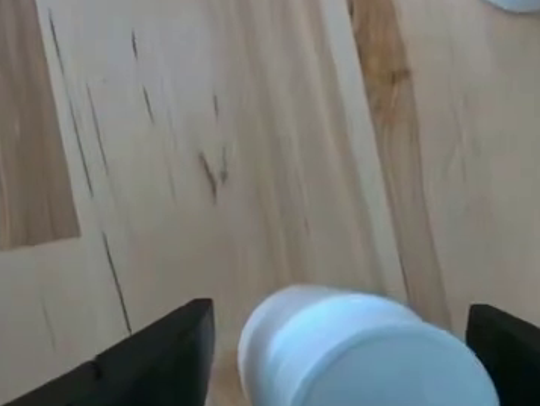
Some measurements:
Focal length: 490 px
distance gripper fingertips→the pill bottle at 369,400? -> Distance is 0.04m.
